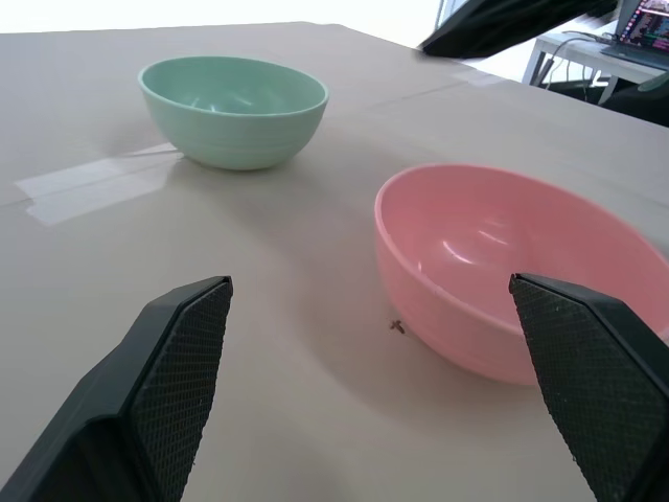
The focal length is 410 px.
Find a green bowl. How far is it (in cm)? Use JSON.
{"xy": [231, 98], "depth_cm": 36.1}
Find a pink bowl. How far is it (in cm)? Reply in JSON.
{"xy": [458, 227], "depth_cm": 26.5}
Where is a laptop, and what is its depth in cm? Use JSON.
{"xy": [642, 42], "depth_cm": 124.7}
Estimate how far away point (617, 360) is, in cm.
6.5
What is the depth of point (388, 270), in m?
0.177
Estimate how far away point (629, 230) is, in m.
0.204
